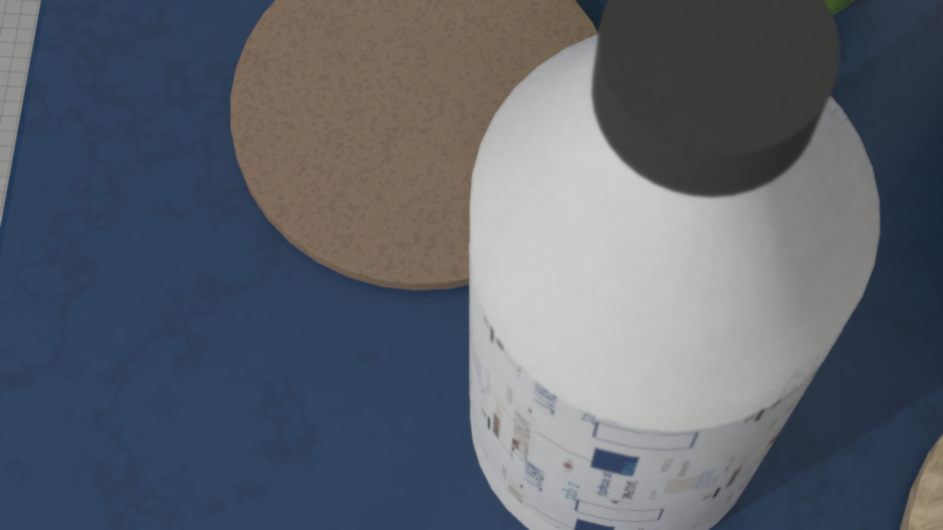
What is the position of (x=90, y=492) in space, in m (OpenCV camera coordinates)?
(-0.080, 0.048, 0.357)

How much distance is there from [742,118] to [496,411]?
0.109 metres

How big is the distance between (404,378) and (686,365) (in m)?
0.132

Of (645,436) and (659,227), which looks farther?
(645,436)

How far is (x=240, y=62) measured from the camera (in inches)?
15.33

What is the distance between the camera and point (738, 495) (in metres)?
0.344

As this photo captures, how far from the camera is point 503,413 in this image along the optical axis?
0.299m

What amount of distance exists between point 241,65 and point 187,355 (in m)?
0.069

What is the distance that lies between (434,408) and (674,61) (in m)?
0.166

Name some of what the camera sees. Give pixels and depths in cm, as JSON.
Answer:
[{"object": "bottle", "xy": [661, 260], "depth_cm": 23.1}]

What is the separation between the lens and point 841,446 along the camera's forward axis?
0.361 meters

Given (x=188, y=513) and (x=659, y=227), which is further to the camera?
(x=188, y=513)

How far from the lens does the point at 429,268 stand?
371 mm

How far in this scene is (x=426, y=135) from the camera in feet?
1.256

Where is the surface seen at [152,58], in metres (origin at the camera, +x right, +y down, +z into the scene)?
(-0.074, -0.048, 0.394)

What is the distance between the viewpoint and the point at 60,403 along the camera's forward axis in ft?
1.195

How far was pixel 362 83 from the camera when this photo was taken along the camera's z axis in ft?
1.271

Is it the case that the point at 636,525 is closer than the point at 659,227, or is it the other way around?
the point at 659,227
